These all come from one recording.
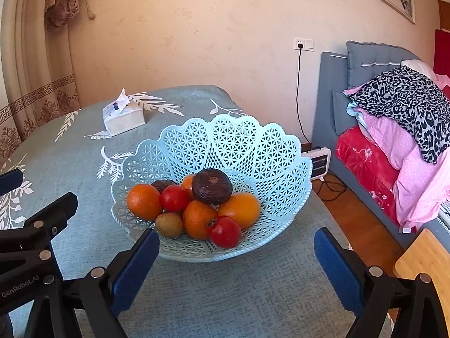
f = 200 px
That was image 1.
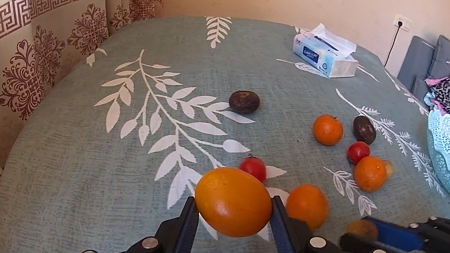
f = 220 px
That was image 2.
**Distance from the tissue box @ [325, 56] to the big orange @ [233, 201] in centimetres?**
About 37.2cm.

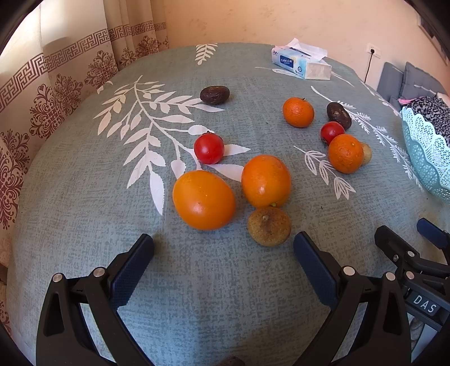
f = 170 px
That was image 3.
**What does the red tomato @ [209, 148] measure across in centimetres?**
About 2.6cm.

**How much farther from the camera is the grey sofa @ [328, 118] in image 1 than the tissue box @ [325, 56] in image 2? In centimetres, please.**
98.1cm.

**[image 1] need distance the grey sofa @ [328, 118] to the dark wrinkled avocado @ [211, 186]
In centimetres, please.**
About 143.8cm.

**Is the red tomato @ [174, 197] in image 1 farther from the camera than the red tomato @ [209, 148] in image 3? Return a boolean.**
True

